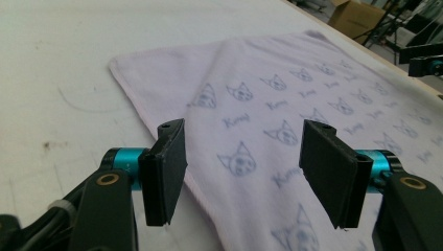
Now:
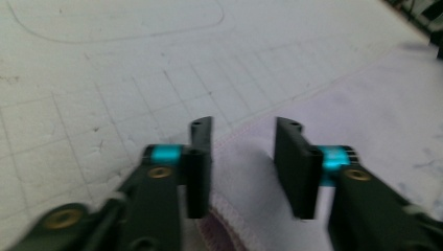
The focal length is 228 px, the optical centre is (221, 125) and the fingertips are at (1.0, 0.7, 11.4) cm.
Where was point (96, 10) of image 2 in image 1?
[120, 85]
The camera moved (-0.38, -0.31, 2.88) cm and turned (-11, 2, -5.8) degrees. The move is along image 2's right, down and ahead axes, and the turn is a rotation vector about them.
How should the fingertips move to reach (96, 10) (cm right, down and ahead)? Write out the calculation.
Match in image 1: (120, 85)
Lens distortion: small
Without the rotation = (120, 85) rotated by (11, -2, 5.8) degrees = (111, 25)
Disparity in x = 111 - 96 = 15 px
Pixels from centre = 111 - 221 = -110 px
Depth = (focal length * move right - pixels from centre * move ahead) / disparity = (228 * (-0.38) - (-110) * 2.88) / 15 = (-86.64 - (-316.8)) / 15 = 230.16 / 15 = 15.3 cm
Right of the camera = (x - centre x) * depth / focal length = (96 - 221) * 15.3 / 228 = -8.4 cm
Down from the camera = (y - centre y) * depth / focal length = (10 - 125) * 15.3 / 228 = -7.7 cm
Offset = (right, down, depth) - fingertips = (-8.4, -7.7, 15.3) - (1.0, 0.7, 11.4) = (-9.4, -8.4, 3.9) cm
Would the fingertips close on that exact spot? no
